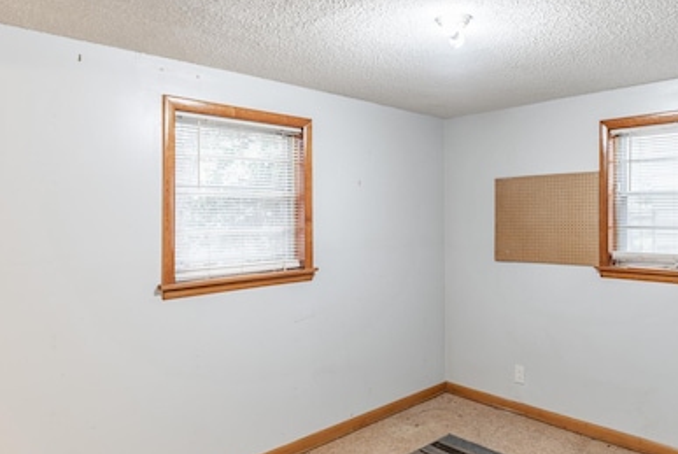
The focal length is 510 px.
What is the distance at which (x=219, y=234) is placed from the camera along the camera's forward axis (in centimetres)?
297

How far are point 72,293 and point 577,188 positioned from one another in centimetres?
288

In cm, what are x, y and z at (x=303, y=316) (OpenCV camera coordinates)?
(-20, 56, 326)

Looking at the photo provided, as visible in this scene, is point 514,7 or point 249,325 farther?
point 249,325

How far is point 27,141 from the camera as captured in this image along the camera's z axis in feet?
7.86

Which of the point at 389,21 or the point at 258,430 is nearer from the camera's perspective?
the point at 389,21

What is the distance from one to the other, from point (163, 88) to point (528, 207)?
237 cm

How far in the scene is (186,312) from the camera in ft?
9.16

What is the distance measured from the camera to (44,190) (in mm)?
2428

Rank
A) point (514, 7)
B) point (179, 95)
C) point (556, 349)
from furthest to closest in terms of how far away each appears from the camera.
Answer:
point (556, 349), point (179, 95), point (514, 7)

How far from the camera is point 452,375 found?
4062mm

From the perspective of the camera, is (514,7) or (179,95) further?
(179,95)

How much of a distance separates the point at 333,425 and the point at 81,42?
2.52m

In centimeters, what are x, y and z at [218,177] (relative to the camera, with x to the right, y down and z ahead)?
(-64, -26, 296)

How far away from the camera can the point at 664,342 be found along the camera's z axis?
2.75 m

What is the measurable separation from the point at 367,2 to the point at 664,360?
2563 mm

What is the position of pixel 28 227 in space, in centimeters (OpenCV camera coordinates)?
(-127, 1, 239)

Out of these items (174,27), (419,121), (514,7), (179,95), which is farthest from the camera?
(419,121)

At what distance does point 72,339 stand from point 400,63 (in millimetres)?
2012

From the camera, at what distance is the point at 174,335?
2752 mm

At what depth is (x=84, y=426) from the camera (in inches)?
97.7

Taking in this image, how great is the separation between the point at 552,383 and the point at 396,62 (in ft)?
7.75

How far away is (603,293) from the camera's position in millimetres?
3051
